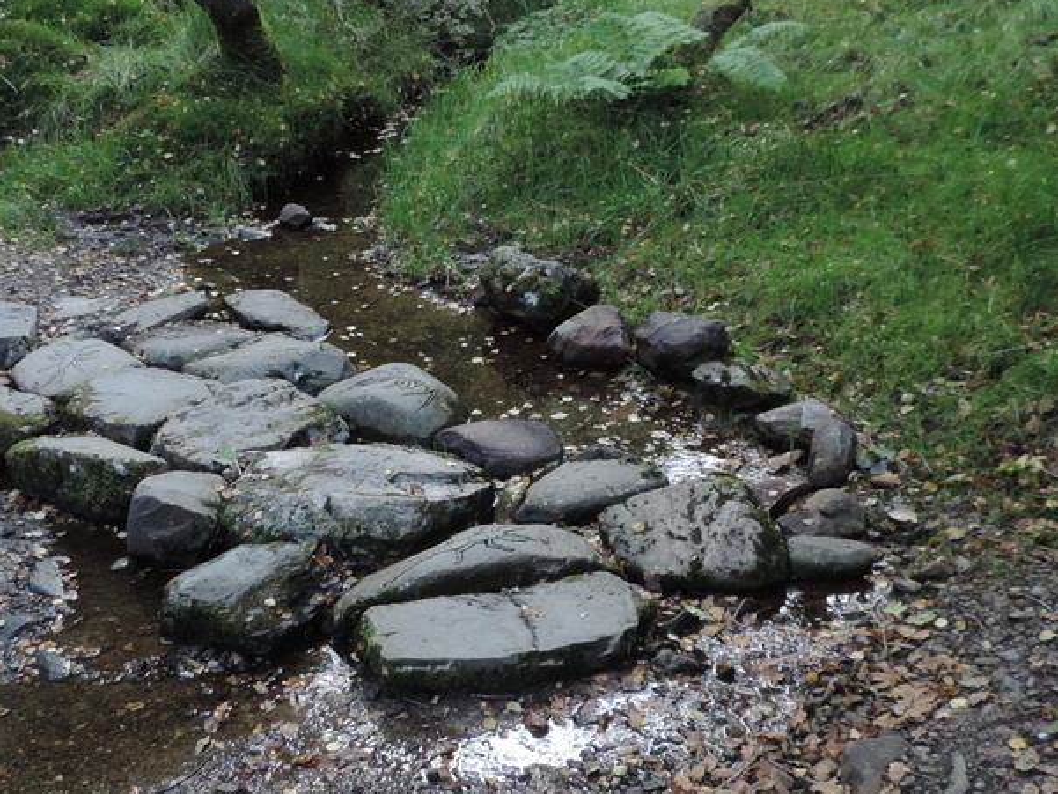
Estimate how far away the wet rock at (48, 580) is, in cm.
452.7
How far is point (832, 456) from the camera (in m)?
4.86
